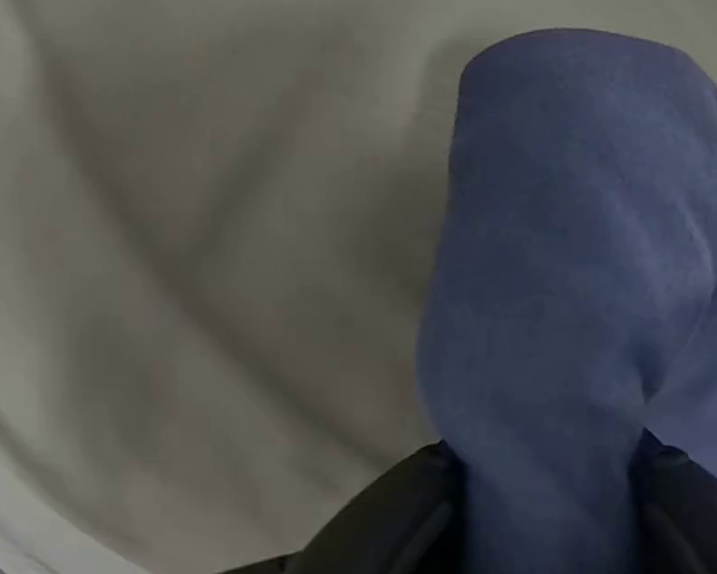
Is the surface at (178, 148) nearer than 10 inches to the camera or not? yes
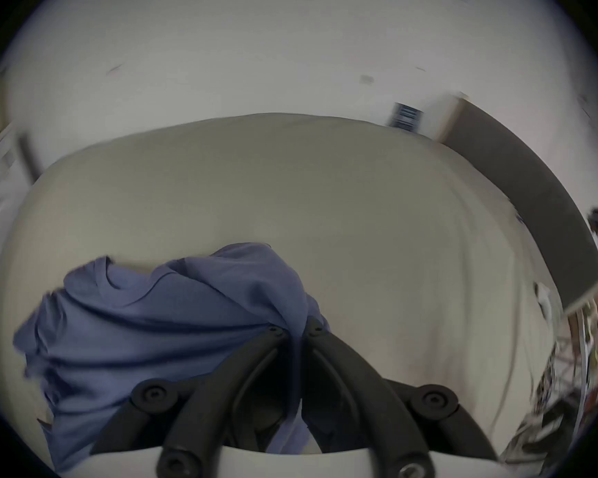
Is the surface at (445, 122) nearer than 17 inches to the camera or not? no
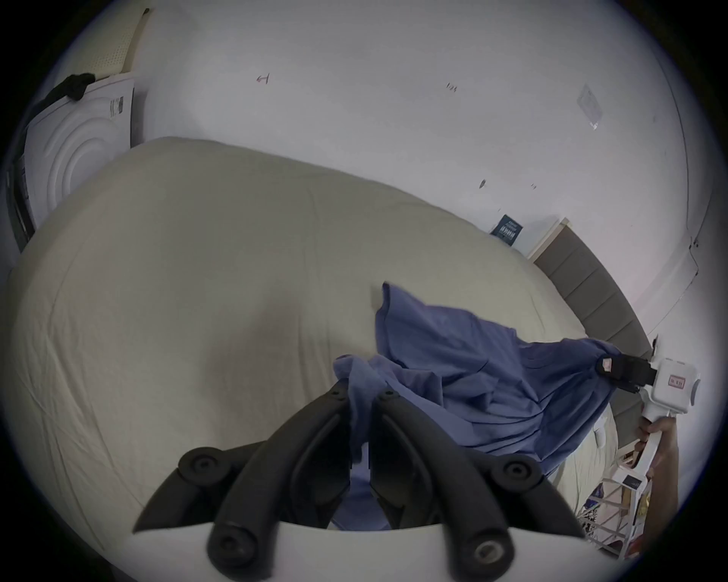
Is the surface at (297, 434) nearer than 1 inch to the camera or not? no
